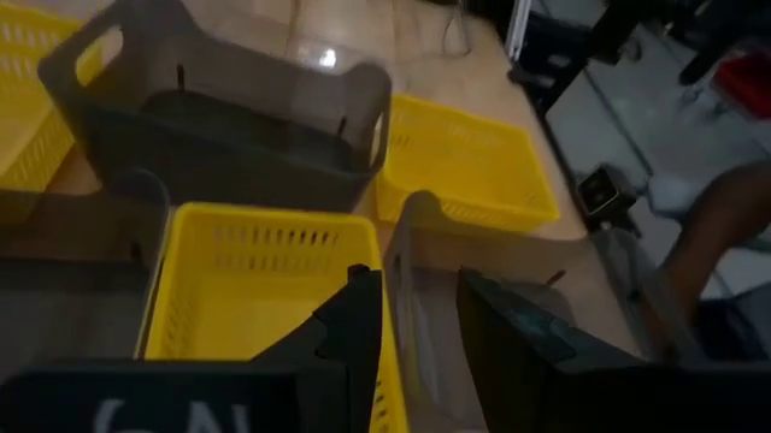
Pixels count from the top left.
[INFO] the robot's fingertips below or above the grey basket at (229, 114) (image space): Below.
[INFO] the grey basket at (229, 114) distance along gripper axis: 26.8 centimeters.
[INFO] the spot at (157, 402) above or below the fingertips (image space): Below.
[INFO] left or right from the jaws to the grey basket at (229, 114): Left.
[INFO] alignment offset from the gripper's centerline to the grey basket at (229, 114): Left: 15.6 centimeters, then up: 2.5 centimeters.
